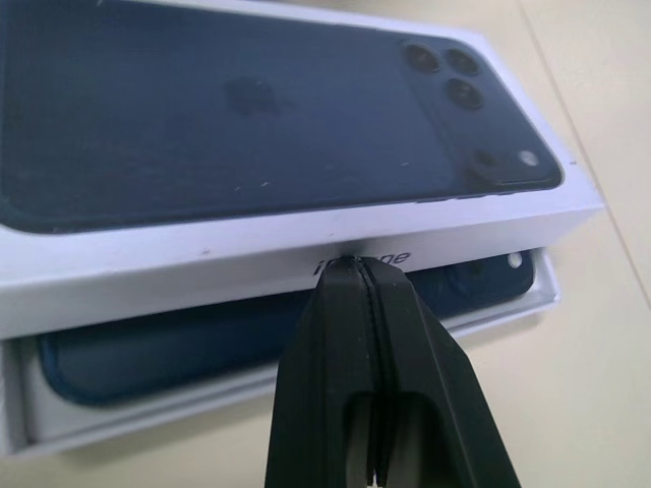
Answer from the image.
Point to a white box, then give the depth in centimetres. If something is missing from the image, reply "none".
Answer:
[23, 412], 9.0 cm
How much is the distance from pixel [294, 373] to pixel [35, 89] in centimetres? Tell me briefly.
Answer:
The distance is about 7.7 cm.
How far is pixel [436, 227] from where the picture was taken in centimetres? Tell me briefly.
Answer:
10.1 cm.
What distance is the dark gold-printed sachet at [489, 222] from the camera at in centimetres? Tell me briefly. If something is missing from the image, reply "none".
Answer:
none
